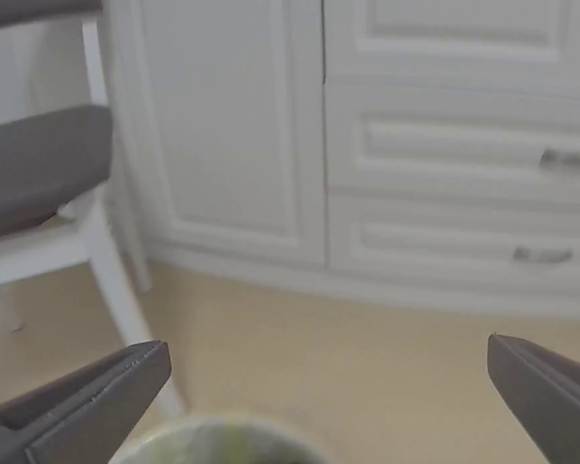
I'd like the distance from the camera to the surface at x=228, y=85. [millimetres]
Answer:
543
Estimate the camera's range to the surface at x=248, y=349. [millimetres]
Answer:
650
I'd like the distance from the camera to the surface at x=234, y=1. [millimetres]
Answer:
458
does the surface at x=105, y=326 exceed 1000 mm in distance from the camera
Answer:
No
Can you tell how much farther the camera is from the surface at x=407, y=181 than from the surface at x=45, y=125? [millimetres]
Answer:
116
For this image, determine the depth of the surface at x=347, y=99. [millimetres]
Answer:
491
